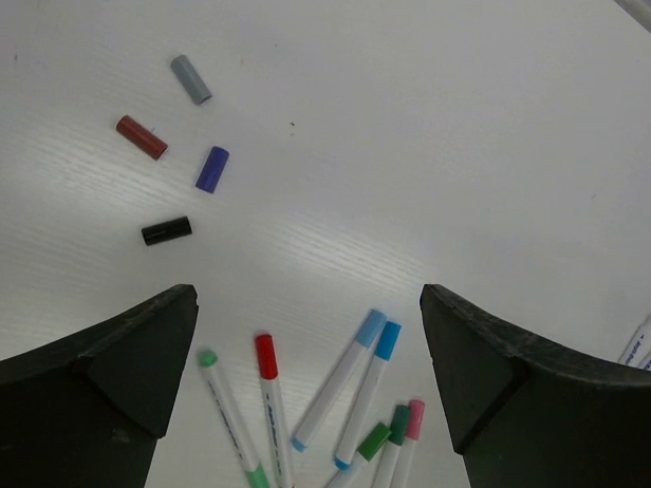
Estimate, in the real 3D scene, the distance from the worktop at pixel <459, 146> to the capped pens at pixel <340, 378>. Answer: 21.7 centimeters
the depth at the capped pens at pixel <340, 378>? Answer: 32.0 centimeters
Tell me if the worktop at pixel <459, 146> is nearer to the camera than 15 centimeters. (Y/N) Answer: N
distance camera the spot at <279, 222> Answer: 29.9 centimeters
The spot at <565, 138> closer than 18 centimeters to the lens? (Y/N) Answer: N
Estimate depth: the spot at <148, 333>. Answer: 11.0 centimeters
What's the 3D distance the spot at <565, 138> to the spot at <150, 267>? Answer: 39.1 centimeters
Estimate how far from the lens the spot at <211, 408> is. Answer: 28.7 centimeters
